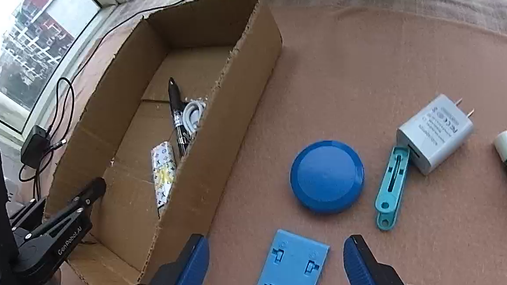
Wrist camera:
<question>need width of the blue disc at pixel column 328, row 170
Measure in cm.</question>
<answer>4.9 centimeters</answer>
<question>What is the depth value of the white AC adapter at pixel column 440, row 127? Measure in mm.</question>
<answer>152 millimeters</answer>
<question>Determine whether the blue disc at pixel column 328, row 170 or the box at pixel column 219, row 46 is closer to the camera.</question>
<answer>the blue disc</answer>
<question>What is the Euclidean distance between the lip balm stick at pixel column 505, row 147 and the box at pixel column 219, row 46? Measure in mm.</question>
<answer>288 millimeters</answer>
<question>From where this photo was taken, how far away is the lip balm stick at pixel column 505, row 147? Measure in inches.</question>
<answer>5.5 inches</answer>
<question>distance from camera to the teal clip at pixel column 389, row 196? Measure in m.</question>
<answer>0.148 meters</answer>
